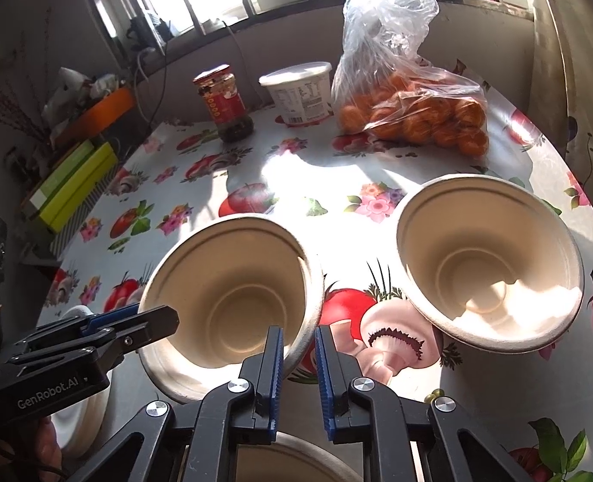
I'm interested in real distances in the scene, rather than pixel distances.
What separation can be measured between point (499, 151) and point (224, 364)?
0.37 metres

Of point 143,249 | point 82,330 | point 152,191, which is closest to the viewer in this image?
point 82,330

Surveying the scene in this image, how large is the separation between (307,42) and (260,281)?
55.0 cm

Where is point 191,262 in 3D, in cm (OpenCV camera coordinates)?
(-8.0, 1.5, 19.3)

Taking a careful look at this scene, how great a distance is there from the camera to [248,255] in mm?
195

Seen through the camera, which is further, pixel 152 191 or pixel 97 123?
pixel 97 123

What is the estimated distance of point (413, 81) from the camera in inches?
10.61

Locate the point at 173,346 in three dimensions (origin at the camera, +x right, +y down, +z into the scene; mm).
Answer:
(-87, 72, 160)

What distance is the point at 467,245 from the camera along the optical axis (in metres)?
0.17

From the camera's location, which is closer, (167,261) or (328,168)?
(167,261)

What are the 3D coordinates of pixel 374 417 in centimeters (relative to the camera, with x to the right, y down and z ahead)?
(2.2, 4.8, 5.9)

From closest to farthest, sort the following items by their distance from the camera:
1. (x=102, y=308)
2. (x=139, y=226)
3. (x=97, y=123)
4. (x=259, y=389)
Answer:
(x=259, y=389) < (x=102, y=308) < (x=139, y=226) < (x=97, y=123)

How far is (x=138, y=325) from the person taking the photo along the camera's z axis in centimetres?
12.5

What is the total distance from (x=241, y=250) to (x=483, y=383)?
0.19 m

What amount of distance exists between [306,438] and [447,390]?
0.09m

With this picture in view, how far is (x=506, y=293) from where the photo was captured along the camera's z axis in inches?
5.49

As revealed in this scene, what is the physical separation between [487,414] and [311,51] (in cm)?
65.4

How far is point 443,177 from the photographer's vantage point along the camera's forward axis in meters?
0.17

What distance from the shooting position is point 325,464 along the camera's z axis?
8.1 centimetres

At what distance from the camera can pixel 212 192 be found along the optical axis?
336 millimetres

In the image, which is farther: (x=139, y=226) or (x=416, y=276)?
(x=139, y=226)

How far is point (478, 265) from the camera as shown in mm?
161

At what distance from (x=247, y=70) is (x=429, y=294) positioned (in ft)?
2.04
